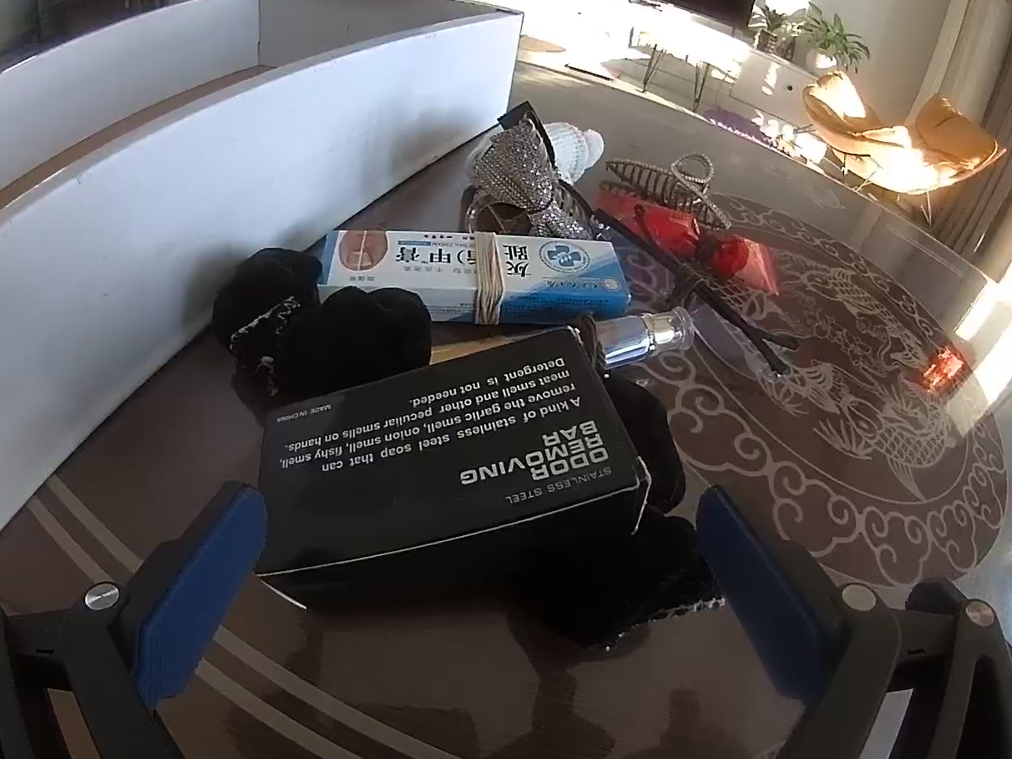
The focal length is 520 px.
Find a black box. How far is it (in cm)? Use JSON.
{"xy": [450, 470], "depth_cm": 12.6}
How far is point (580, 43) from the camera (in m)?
2.559
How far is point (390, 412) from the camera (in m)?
0.143
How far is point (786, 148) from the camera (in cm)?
212.7
